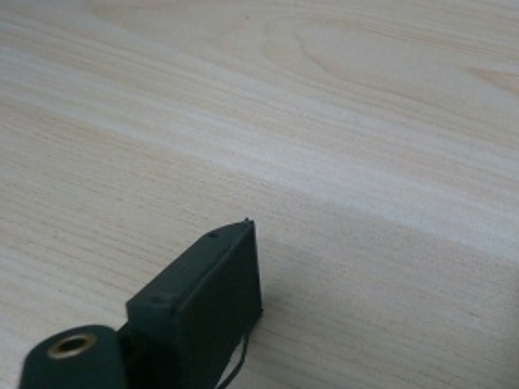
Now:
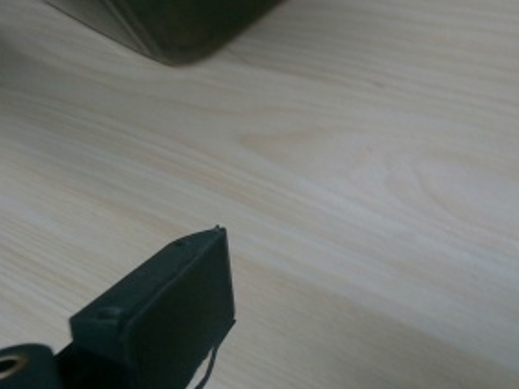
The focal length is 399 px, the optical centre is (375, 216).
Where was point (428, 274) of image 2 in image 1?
[302, 133]
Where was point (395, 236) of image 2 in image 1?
[267, 98]
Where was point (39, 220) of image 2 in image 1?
out of view
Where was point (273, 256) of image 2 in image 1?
[118, 123]
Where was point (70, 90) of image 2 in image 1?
out of view
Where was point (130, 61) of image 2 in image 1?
out of view
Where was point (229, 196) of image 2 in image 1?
[70, 65]
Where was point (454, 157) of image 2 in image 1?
[341, 24]
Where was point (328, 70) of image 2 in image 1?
out of view
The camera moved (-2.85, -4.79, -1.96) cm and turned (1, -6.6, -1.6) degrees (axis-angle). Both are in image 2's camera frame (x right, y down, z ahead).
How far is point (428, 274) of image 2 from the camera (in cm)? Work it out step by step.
In image 1: (302, 133)
Lens distortion: small
Corrected for the turn = (302, 133) rotated by (-1, 6.6, 1.6) degrees = (351, 140)
Disparity in y = 140 - 274 = -134 px
Pixels from centre = 140 - 216 = -76 px
Depth = (focal length * move down - pixels from centre * move ahead) / disparity = (399 * (-4.79) - (-76) * (-1.96)) / (-134) = (-1911.21 - 148.96) / (-134) = -2060.17 / (-134) = 15.4 cm
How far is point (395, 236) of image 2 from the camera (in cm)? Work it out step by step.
In image 1: (267, 98)
Lens distortion: small
Corrected for the turn = (267, 98) rotated by (-1, 6.6, 1.6) degrees = (319, 106)
Disparity in y = 106 - 236 = -130 px
Pixels from centre = 106 - 216 = -110 px
Depth = (focal length * move down - pixels from centre * move ahead) / disparity = (399 * (-4.79) - (-110) * (-1.96)) / (-130) = (-1911.21 - 215.6) / (-130) = -2126.81 / (-130) = 16.4 cm
